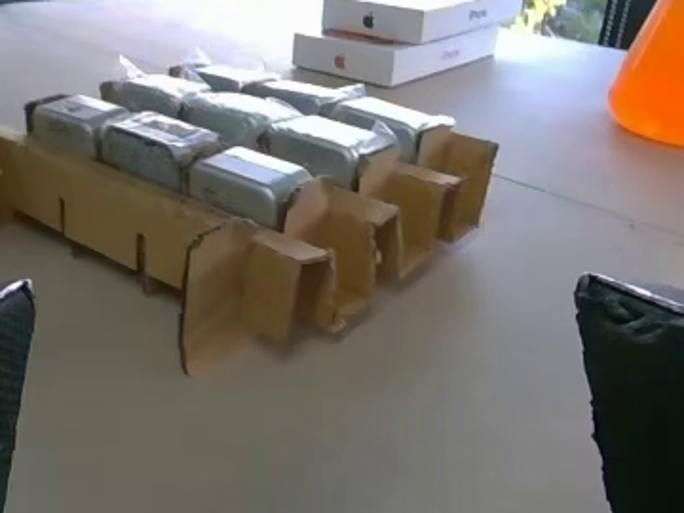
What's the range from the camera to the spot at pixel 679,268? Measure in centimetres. About 32.0 centimetres.
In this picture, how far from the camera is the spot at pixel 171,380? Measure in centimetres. About 22.0 centimetres.
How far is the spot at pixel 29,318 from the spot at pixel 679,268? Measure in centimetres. About 28.6 centimetres.
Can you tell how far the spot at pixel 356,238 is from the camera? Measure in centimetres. About 26.3 centimetres.
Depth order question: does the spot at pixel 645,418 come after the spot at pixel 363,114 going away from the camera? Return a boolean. False
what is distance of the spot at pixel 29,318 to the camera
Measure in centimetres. About 9.3 centimetres.
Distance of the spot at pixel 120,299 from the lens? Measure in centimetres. About 26.3 centimetres.
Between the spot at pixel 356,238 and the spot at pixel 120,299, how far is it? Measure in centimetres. About 8.7 centimetres.
